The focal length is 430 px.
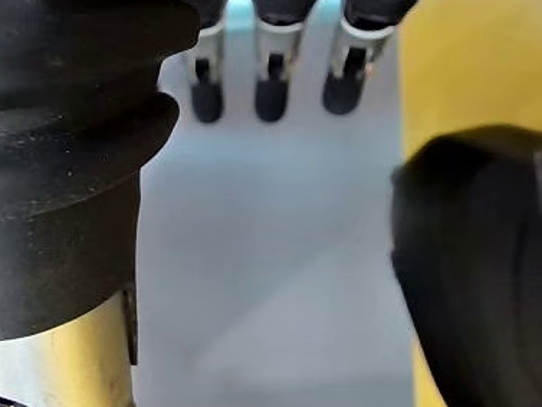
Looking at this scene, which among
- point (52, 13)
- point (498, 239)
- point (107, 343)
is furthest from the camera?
point (498, 239)

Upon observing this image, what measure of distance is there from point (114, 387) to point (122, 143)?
0.053 meters

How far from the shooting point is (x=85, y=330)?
7.4cm

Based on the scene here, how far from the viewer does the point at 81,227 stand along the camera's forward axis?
64 mm

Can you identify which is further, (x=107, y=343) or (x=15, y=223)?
(x=107, y=343)

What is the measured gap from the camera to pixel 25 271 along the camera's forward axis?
61mm

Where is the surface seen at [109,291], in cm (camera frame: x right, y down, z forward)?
(-2.9, 1.6, 7.7)

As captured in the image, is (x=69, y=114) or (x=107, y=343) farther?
(x=107, y=343)

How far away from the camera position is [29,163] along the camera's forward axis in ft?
0.170

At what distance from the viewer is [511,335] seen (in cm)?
12.7

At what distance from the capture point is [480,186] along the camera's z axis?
138 millimetres

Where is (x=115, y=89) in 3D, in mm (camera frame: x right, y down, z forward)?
(-22, -16, 58)

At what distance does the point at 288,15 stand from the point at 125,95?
6.8 cm

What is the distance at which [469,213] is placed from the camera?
0.142 metres

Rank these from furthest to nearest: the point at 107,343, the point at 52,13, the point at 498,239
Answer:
1. the point at 498,239
2. the point at 107,343
3. the point at 52,13

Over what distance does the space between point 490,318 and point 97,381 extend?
0.348 ft

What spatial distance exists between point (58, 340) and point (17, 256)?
0.064ft

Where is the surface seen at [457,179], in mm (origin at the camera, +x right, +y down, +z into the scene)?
(59, -8, 149)

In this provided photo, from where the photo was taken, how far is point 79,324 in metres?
0.073

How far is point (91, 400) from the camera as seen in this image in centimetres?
8.1

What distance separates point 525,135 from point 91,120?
127mm

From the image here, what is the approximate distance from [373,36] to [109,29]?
10.5 centimetres

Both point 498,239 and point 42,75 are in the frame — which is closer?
point 42,75
